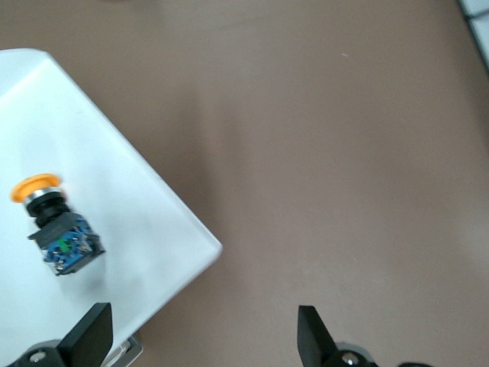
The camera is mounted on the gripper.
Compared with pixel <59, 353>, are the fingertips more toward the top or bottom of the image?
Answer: Top.
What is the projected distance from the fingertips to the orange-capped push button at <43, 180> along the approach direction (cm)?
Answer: About 10.6 centimetres.
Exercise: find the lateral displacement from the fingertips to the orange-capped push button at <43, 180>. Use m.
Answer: 0.141 metres to the left.
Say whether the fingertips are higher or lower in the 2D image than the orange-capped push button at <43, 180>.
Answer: Lower.
